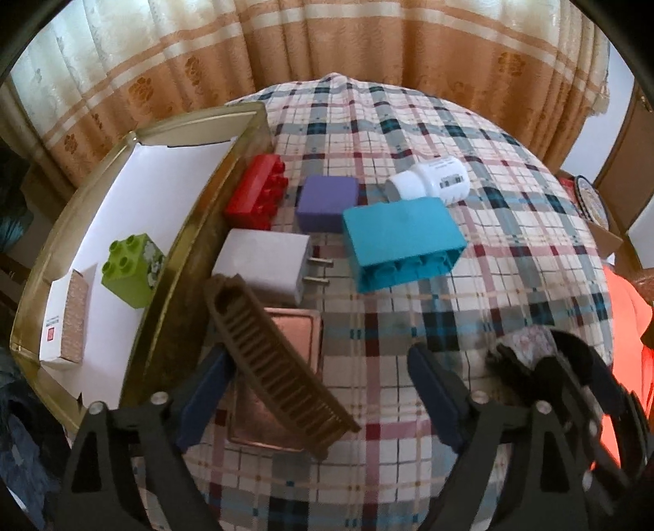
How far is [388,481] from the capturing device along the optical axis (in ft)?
0.301

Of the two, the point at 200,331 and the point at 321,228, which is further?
the point at 321,228

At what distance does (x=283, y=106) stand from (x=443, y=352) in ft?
1.033

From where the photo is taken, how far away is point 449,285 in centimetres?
14.1

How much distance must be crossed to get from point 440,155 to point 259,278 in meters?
0.203

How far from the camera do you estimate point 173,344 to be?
0.109m

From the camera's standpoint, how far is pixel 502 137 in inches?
8.04

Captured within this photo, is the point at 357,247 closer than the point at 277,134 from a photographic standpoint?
Yes

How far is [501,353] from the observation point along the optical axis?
10.4cm

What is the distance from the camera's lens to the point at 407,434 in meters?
0.104

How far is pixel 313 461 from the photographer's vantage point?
0.102 metres

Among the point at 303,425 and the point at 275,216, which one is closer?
the point at 303,425

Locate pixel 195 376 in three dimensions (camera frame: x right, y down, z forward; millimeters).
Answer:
(-47, 37, 81)

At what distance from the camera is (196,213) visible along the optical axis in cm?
12.0

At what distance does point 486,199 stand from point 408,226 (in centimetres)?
10.8

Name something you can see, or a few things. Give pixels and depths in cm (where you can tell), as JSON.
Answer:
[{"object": "small white box", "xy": [66, 323]}, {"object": "copper-coloured flat tin", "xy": [262, 417], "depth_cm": 10.4}, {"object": "teal brick", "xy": [403, 241], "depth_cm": 12.3}, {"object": "gold tray", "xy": [180, 282], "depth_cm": 11.2}, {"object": "purple block", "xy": [327, 202], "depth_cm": 15.6}, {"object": "white bottle", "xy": [435, 182], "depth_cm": 14.1}]

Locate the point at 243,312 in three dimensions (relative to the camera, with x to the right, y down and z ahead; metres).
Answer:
(-0.036, 0.016, 0.113)
